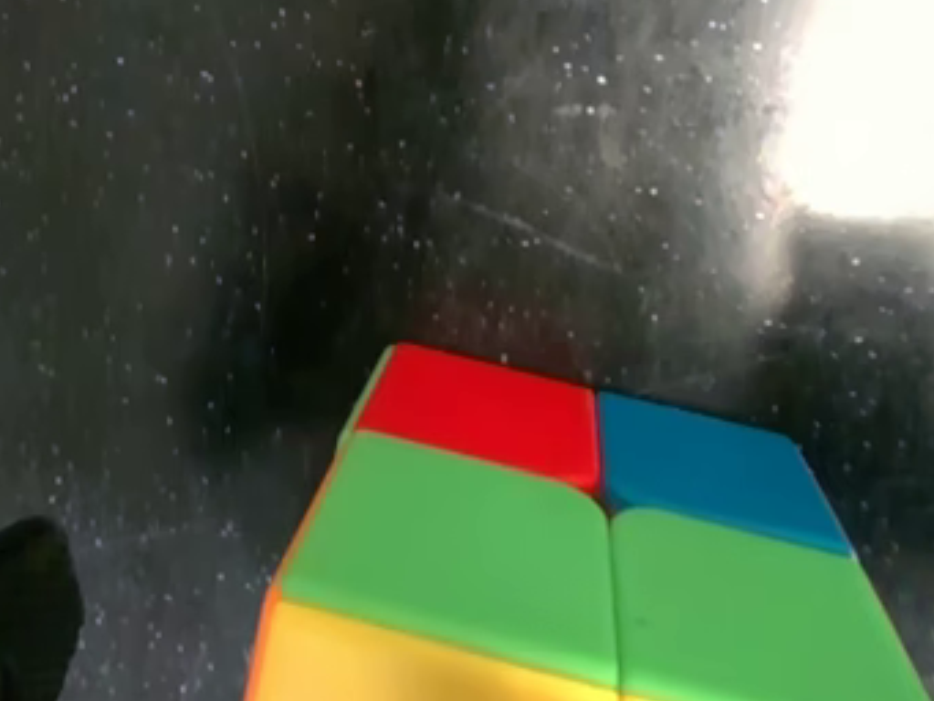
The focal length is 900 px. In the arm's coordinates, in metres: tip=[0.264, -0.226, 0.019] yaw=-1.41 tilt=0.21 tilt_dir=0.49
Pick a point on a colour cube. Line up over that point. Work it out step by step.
Colour cube: at (571, 587)
Going straight down, the gripper lands at: (509, 470)
Gap right in the picture ≈ 0.008 m
Gap up in the picture ≈ 0.014 m (as if seen from straight overhead; perspective puts the point's pixel below the landing spot)
Picture right, in the arm's axes = (cos(yaw), sin(yaw)) = (cos(-1.41), sin(-1.41)) = (0.160, -0.987)
Picture up, in the arm's axes = (-sin(yaw), cos(yaw)) = (0.987, 0.160)
Move = gap right × picture right + gap up × picture up = 0.008 × (0.160, -0.987) + 0.014 × (0.987, 0.160) = (0.015, -0.006) m
Target = tip + move = (0.264, -0.226) + (0.015, -0.006) = (0.279, -0.232) m
Distance to move = √(0.015² + (-0.006)²) = 0.016 m
Already lined up (within 0.02 m)? 0.016 < 0.02, so yes
